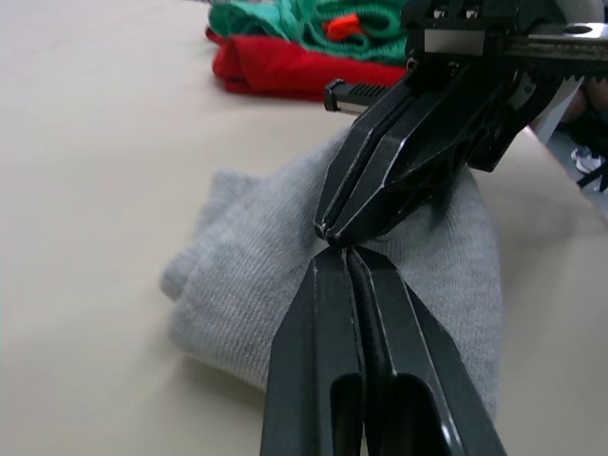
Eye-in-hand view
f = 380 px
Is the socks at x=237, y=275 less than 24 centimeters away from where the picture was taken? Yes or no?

yes

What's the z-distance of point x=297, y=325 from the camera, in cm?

around 6.8 centimeters

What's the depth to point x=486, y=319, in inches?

around 3.8 inches

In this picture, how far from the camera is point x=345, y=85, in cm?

around 17.2 centimeters

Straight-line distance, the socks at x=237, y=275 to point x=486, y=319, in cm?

around 6.5 centimeters

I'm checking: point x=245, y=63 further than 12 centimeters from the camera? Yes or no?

yes

